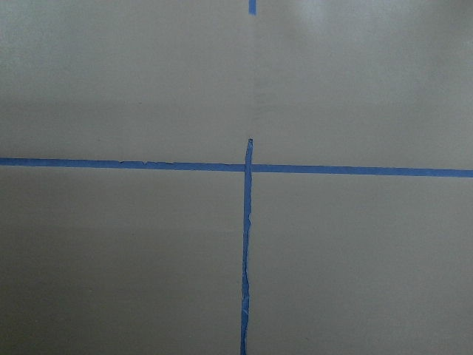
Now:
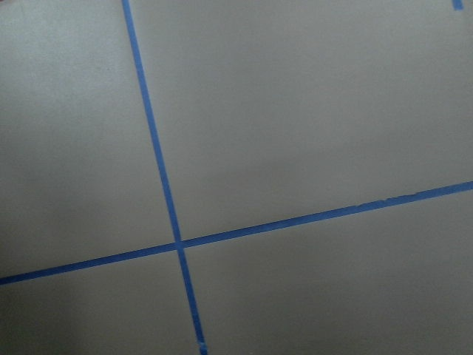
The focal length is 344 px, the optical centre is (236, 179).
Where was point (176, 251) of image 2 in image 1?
out of view
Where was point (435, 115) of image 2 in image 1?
[208, 99]
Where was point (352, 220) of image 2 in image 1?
[111, 174]
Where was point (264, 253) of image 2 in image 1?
[21, 186]
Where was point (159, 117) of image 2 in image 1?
out of view
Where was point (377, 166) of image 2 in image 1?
[147, 130]
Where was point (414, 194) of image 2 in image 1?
[171, 163]
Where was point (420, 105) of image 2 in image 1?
[198, 86]
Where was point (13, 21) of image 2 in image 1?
out of view
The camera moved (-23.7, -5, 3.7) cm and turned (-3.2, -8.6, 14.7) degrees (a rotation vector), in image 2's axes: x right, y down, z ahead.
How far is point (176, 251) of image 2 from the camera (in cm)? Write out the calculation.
Match in image 1: out of view, so can't triangulate
Depth ≈ 46.1 cm
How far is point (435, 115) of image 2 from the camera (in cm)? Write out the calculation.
Match in image 1: (208, 99)
Lens distortion: small
Corrected for the turn = (208, 99) rotated by (3.2, 8.6, -14.7) degrees = (237, 82)
Parallax in x = 237 − 435 = -198 px
Pixels from centre = 237 − 236 = 1 px
Depth = (focal length × move right − pixels from centre × move ahead) ÷ parallax = (344 × (-23.7) − 1 × 3.7) ÷ (-198) = (-8152.8 − 3.7) ÷ (-198) = -8156.5 ÷ (-198) = 41.2 cm
